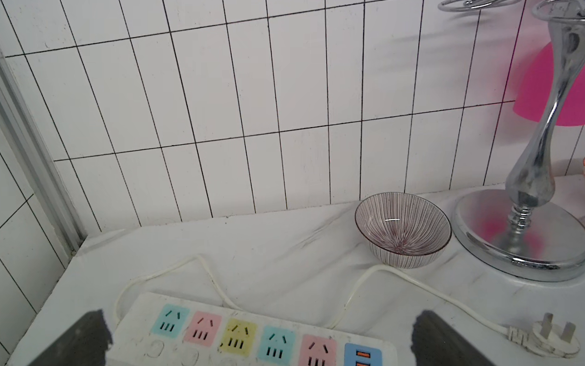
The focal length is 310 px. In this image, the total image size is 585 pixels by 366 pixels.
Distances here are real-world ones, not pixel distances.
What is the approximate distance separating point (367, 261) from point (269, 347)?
0.585ft

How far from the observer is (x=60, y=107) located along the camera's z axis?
408mm

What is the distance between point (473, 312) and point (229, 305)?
0.880 feet

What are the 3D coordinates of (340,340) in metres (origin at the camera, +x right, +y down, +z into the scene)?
(0.044, 0.141, 0.328)

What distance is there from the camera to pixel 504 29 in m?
0.429

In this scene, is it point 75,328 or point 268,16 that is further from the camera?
point 268,16

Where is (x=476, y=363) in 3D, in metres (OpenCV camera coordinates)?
(0.042, 0.039, 0.083)

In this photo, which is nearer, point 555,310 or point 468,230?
point 555,310

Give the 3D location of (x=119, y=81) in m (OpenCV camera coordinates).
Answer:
(-0.245, -0.135, 0.401)

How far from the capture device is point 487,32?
0.429 m

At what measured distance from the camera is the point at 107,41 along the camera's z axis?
37.3 centimetres

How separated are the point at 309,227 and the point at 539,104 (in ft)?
1.100

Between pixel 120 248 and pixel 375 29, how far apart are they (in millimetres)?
483

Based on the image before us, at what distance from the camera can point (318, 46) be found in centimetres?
41.5

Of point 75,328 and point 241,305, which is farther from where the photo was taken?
point 241,305

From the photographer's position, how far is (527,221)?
0.442 m

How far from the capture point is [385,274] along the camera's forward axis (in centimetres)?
42.4

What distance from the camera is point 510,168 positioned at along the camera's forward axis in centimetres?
55.2

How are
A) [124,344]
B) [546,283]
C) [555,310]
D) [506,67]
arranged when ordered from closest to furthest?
[124,344], [555,310], [546,283], [506,67]

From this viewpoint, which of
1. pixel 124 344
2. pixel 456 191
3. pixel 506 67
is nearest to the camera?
pixel 124 344

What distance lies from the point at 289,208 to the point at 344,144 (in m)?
0.138

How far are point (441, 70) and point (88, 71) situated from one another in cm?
49.3

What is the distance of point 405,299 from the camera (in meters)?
0.396
